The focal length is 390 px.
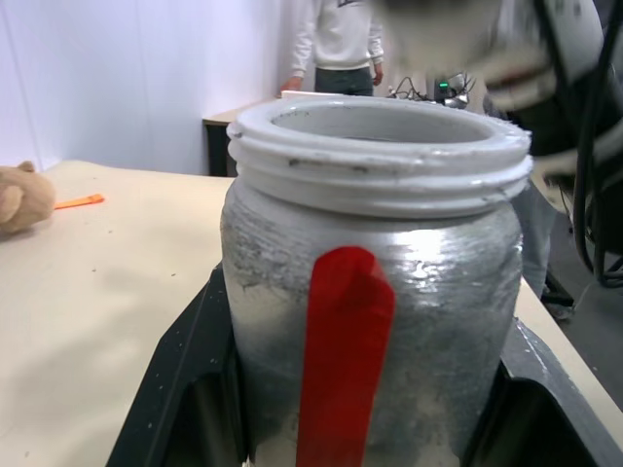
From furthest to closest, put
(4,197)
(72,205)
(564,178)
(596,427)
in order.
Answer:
(72,205) > (4,197) > (564,178) > (596,427)

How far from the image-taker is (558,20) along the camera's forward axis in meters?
0.179

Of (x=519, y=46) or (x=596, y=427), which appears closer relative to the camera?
(x=596, y=427)

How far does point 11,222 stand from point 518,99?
0.503m

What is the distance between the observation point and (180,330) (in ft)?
0.216

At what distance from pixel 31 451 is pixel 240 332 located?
24.9cm

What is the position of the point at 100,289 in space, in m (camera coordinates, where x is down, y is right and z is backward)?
(0.054, -0.206, -0.372)

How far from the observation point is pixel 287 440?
0.061m

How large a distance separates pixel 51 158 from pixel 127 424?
783mm

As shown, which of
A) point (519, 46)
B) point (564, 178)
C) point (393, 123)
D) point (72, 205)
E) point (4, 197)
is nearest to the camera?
point (393, 123)

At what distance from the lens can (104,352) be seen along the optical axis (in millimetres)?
297

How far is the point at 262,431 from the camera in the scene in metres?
0.063

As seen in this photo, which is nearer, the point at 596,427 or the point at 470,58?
the point at 596,427

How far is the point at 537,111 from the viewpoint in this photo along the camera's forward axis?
22.2 cm

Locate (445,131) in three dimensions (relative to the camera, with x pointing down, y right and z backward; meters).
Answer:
(-0.019, 0.025, -0.072)

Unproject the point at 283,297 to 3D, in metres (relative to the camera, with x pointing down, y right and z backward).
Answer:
(0.009, -0.004, -0.056)

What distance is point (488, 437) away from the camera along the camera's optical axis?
64 millimetres

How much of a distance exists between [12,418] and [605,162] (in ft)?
1.317

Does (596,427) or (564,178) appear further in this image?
(564,178)

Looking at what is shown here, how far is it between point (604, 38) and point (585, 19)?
23mm

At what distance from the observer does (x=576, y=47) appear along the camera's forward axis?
18.8 centimetres

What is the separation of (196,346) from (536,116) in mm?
239

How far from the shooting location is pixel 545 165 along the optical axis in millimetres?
242
